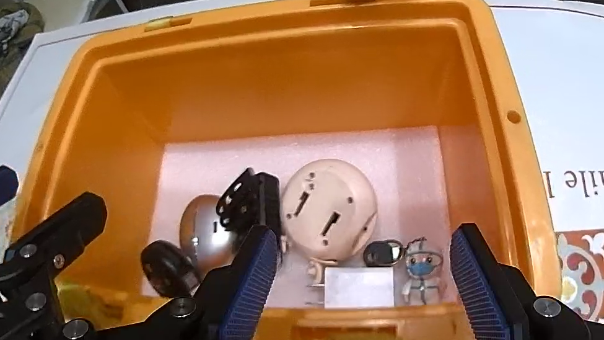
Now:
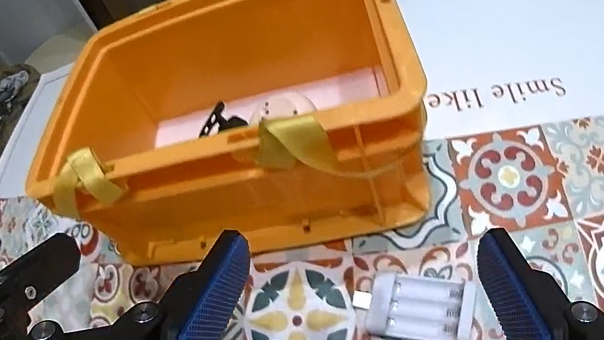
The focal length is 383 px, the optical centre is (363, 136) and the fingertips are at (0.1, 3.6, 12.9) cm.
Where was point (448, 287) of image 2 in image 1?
out of view
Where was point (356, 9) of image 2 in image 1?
[443, 65]
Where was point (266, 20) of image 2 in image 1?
[321, 58]
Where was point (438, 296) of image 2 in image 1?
out of view
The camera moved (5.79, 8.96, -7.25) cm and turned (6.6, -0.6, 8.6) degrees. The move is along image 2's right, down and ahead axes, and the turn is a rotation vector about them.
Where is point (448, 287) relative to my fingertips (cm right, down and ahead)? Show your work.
Match in image 1: out of view, so can't triangulate
Depth ≈ 25.9 cm
Right of the camera ≈ 6.2 cm
Down from the camera ≈ 11.0 cm
From the fingertips = (right, down, depth) − fingertips = (6.2, 11.0, 25.9) − (0.1, 3.6, 12.9) = (6.1, 7.4, 13.0) cm
Would the fingertips close on that exact spot? no
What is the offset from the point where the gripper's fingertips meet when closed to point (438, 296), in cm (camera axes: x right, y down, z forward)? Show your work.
Match in image 1: out of view, so can't triangulate
Depth ≈ 25.7 cm
Right of the camera ≈ 5.4 cm
Down from the camera ≈ 11.6 cm
From the fingertips = (right, down, depth) − fingertips = (5.4, 11.6, 25.7) − (0.1, 3.6, 12.9) = (5.3, 8.0, 12.8) cm
Would the fingertips close on that exact spot? no
